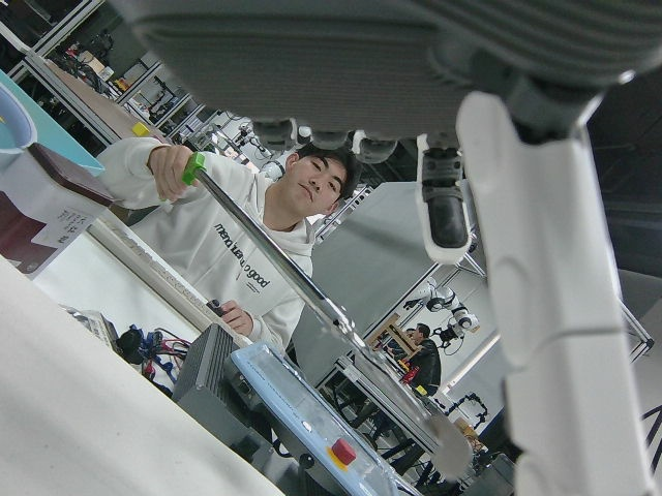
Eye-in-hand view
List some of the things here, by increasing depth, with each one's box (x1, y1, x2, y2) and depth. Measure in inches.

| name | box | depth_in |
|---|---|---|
| white and maroon box | [0, 143, 113, 278] | 17.7 |
| blue plastic bowl | [0, 84, 37, 172] | 19.1 |
| light blue control panel | [231, 343, 419, 496] | 22.9 |
| bundle of colored wires | [142, 328, 190, 382] | 27.3 |

